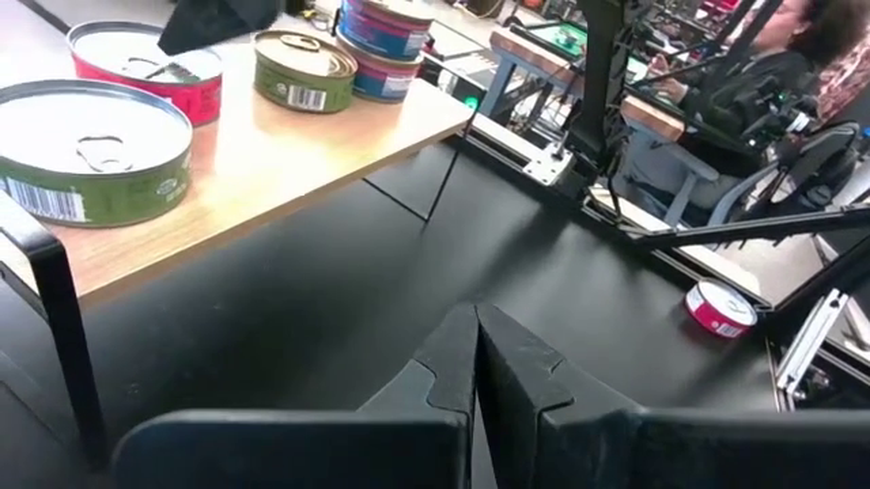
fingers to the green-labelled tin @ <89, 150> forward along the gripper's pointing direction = 105 millimetres
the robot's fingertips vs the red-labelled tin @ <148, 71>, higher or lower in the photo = lower
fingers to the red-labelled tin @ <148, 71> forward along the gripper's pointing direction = 198 millimetres
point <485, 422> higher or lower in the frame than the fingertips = lower
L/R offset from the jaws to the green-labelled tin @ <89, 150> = left: 170 millimetres
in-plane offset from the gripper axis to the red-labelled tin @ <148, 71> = left: 193 millimetres, up: 67 millimetres
